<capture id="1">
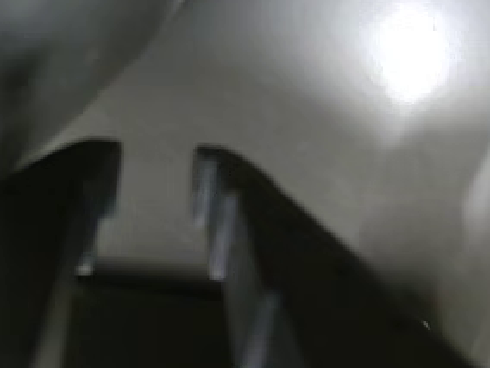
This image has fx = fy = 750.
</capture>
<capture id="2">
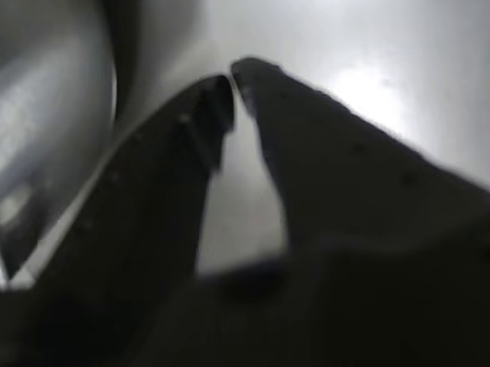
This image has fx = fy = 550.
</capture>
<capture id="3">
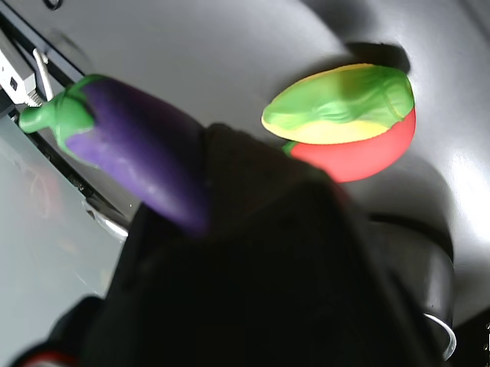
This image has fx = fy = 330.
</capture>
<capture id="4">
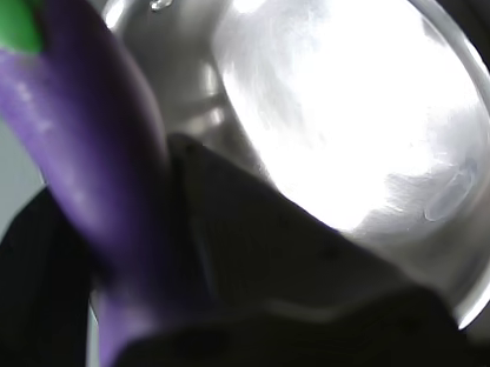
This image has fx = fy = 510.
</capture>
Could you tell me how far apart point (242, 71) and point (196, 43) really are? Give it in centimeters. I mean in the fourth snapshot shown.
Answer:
3.5 cm
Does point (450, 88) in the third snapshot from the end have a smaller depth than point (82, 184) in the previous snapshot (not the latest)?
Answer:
Yes
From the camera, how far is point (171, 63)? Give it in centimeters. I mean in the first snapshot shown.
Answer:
21.8 cm
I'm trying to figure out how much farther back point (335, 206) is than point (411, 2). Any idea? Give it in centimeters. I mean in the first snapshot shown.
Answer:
5.5 cm
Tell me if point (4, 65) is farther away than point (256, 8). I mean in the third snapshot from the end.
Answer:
No
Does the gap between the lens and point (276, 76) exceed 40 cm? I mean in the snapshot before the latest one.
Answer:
No
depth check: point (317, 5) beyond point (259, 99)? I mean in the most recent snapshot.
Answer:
No
